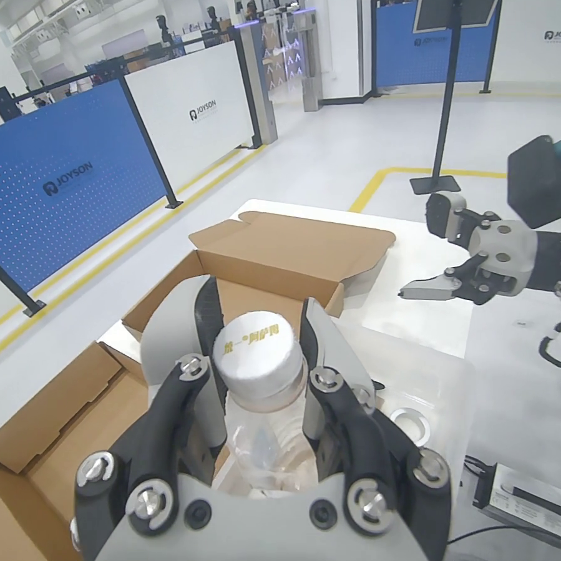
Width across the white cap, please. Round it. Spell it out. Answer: Three centimetres
